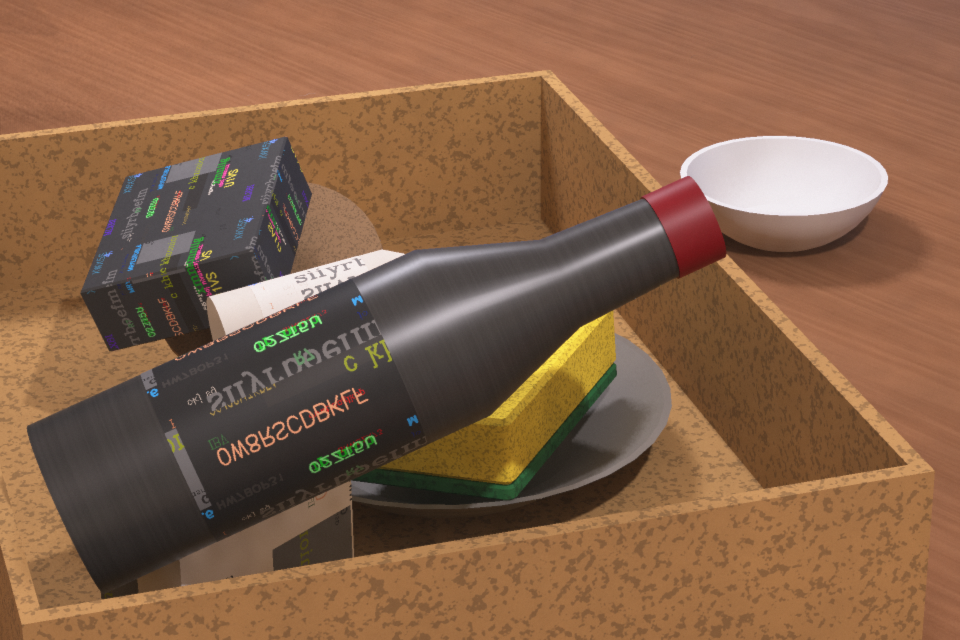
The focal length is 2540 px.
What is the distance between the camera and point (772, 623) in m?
0.845

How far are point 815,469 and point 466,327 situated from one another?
0.578 feet

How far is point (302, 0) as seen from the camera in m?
1.508

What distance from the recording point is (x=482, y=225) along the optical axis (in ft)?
3.933

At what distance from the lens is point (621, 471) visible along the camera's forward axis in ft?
3.237

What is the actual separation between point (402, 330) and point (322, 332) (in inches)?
1.01

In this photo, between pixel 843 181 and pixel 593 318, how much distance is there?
0.402m

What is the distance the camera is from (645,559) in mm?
818

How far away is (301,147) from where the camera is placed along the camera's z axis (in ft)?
3.788

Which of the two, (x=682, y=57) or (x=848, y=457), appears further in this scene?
(x=682, y=57)

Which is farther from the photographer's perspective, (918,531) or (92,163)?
(92,163)

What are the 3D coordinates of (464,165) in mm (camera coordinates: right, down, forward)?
(-7, -72, 1183)

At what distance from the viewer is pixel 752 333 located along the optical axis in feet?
3.155

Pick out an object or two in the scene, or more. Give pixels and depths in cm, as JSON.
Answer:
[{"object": "bowl", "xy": [786, 189], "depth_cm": 122.0}, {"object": "box", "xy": [194, 240], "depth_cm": 96.7}]

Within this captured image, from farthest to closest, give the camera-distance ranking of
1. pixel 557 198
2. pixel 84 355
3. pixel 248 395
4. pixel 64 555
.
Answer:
pixel 557 198 → pixel 84 355 → pixel 64 555 → pixel 248 395

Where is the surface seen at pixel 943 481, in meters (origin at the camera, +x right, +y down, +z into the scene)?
(0.179, 0.062, 0.983)

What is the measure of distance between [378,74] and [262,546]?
0.570 metres

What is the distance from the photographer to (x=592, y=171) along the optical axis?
112.1cm
